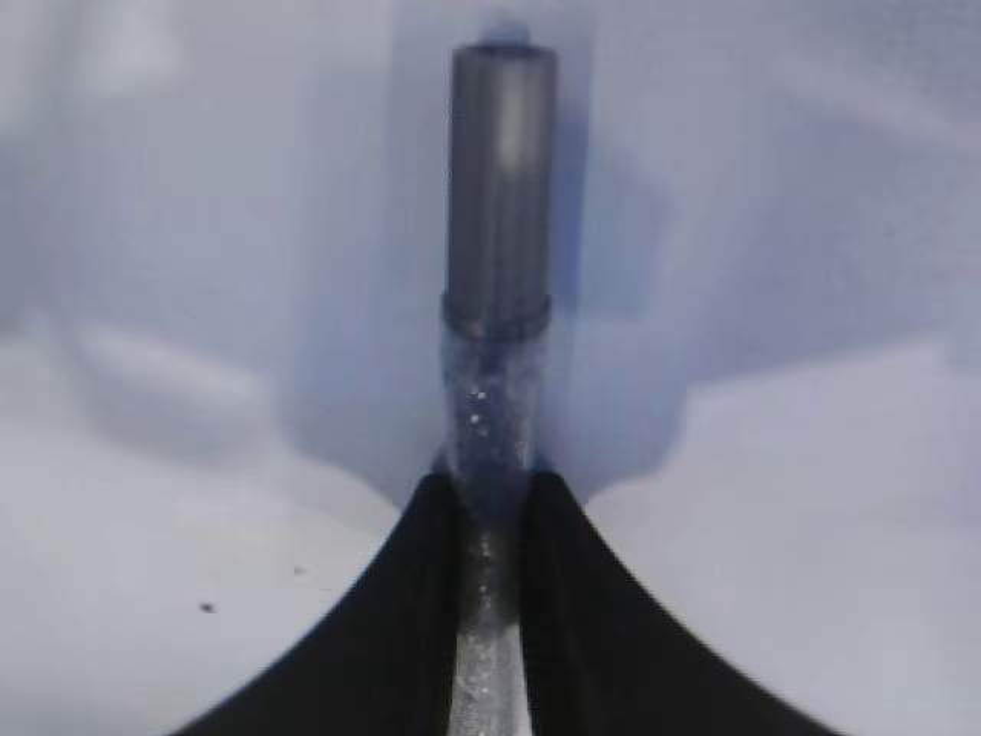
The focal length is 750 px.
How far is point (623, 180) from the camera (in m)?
0.092
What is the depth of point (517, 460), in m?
0.111
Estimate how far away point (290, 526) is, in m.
0.127
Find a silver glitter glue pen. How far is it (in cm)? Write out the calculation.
Position in the image: (495, 302)
Edge pixels: (447, 388), (539, 391)
Span in the image = √((539 − 447)² + (391 − 388)²) = 92 px
Real span ≈ 1.3 cm
Distance from the camera = focal length × real span ÷ span in the image = 750 × 1.3 ÷ 92 = 10.6 cm
